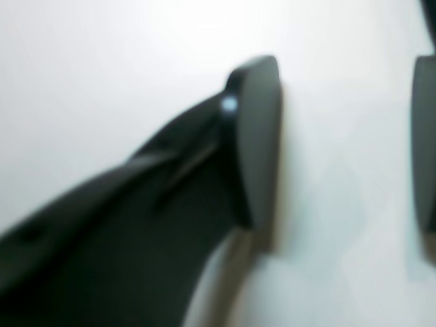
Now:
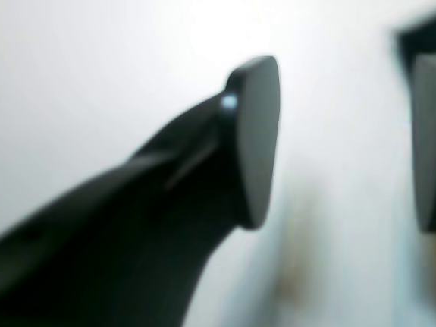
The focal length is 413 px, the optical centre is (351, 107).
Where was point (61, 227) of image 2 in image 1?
on the gripper
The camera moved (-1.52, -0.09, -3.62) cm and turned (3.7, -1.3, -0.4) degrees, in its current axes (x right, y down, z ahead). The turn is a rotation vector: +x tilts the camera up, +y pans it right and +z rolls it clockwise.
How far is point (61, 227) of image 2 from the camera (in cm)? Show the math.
Same point in image 1: it moves with the camera, so can't triangulate
Estimated depth ≈ 5.6 cm
